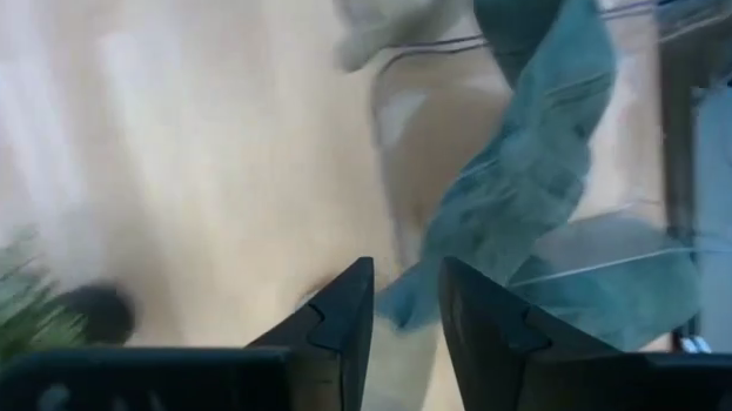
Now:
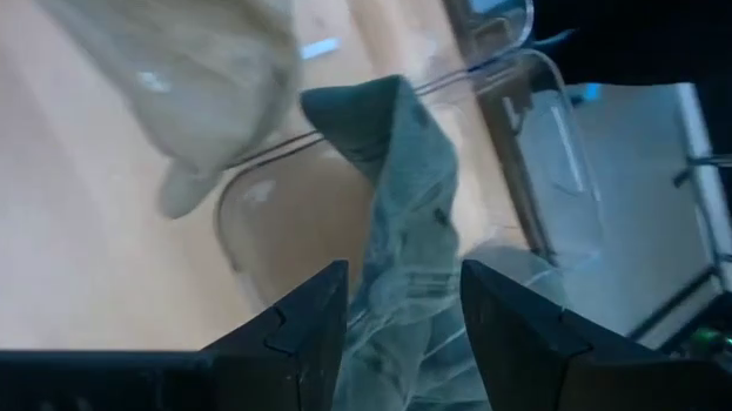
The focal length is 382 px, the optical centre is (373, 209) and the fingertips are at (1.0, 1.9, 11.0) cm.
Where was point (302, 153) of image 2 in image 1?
[461, 56]
